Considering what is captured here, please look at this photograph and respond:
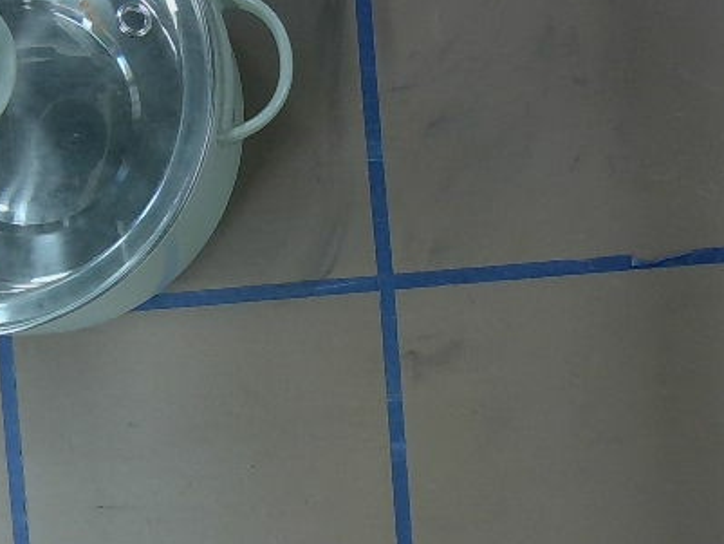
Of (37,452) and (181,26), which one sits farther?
(37,452)

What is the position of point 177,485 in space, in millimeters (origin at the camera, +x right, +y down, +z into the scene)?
(-117, 135, 519)

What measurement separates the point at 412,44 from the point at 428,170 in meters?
0.08

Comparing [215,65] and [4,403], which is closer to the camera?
[215,65]

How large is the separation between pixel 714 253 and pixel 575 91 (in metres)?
0.13

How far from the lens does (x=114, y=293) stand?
0.44 metres

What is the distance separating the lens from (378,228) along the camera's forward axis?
524mm

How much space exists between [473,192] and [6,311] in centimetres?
28.4

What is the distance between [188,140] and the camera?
1.298ft

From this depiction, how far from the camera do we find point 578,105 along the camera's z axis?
0.53m

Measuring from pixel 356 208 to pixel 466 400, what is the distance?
13.8 cm

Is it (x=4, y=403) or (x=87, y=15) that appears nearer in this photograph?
(x=87, y=15)

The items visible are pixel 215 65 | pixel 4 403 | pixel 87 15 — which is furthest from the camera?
pixel 4 403

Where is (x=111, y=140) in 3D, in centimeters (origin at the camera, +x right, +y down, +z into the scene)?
(-13.1, -6.9, 43.0)

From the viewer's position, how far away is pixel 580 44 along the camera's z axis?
52.9 centimetres

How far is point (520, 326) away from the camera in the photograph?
1.734 ft

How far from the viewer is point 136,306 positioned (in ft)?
1.58

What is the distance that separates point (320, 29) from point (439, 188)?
12.3 cm

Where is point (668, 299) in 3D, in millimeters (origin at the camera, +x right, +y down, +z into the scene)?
(190, 17, 533)

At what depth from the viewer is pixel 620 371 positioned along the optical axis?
532 mm

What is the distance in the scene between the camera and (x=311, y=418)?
523mm

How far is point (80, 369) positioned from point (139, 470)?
0.244ft

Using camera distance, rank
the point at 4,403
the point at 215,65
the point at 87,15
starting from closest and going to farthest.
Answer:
the point at 215,65, the point at 87,15, the point at 4,403
